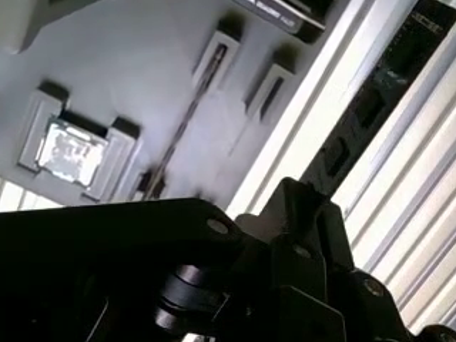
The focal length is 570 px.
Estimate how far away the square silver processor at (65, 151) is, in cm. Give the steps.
Real size ≈ 3.7 cm
Opposite edges: (42, 141), (100, 166)
Apparent size = √((100 - 42)² + (166 - 141)²) = 63 px
Distance from the camera = focal length × real size / apparent size = 570 × 3.7 / 63 = 33.5 cm
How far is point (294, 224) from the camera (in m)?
0.131
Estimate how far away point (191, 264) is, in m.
0.102
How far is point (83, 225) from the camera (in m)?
0.091
